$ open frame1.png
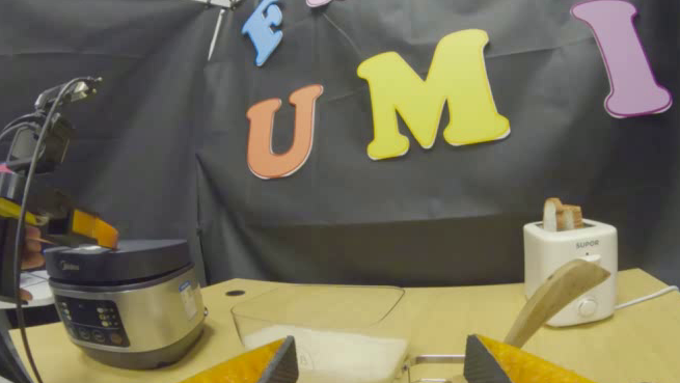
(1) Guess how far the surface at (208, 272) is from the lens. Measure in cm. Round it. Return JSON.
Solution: {"estimate_cm": 120}
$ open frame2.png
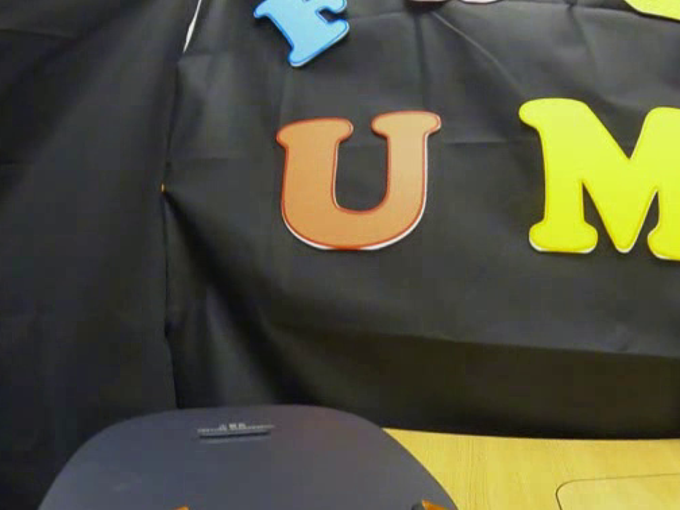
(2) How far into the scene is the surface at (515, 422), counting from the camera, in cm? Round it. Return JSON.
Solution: {"estimate_cm": 60}
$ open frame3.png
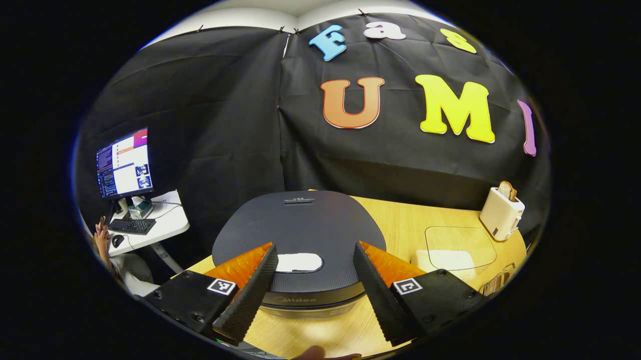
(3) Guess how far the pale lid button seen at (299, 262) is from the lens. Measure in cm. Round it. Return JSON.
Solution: {"estimate_cm": 13}
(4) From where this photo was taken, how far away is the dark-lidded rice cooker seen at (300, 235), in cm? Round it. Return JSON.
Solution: {"estimate_cm": 16}
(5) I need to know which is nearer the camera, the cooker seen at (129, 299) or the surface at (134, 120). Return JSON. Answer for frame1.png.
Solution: {"estimate": "cooker seen at (129, 299)"}
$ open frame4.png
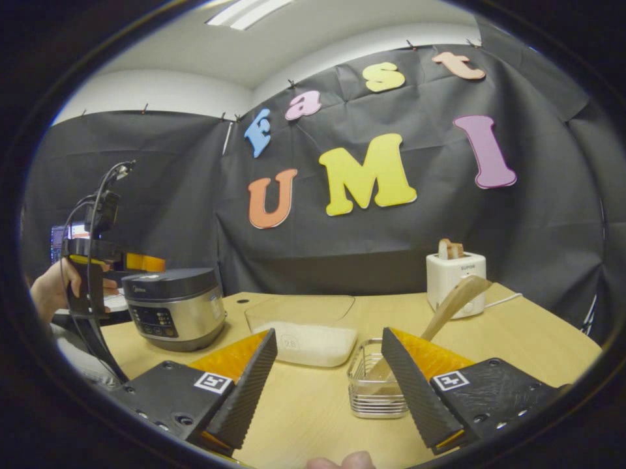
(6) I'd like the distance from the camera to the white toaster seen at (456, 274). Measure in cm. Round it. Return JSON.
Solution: {"estimate_cm": 39}
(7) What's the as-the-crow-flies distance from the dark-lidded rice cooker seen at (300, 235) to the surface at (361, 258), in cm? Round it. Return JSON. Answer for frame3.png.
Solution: {"estimate_cm": 7}
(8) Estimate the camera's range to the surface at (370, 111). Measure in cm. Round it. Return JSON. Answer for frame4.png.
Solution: {"estimate_cm": 73}
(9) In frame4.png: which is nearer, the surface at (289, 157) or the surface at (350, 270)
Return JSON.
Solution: {"estimate": "surface at (350, 270)"}
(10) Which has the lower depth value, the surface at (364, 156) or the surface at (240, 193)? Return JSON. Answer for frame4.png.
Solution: {"estimate": "surface at (364, 156)"}
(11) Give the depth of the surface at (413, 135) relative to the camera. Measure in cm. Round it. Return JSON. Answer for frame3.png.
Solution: {"estimate_cm": 49}
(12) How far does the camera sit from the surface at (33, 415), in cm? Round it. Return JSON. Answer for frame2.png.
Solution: {"estimate_cm": 62}
